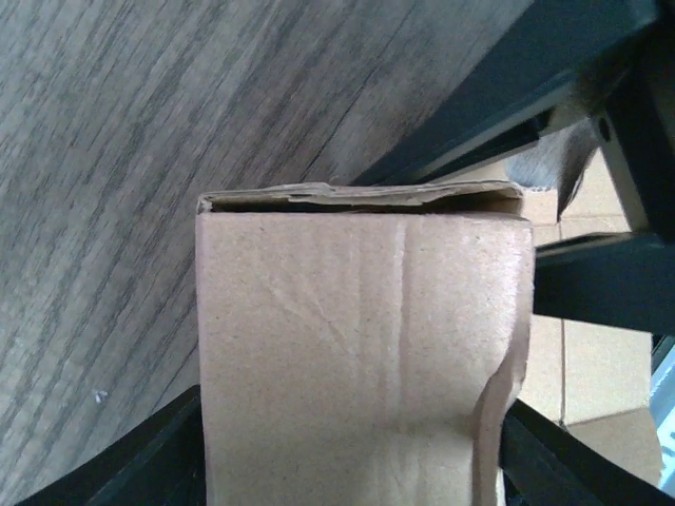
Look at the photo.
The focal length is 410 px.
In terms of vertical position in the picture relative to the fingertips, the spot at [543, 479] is further down.
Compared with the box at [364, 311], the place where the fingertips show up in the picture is lower.
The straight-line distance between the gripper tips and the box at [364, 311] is 3.8 centimeters.
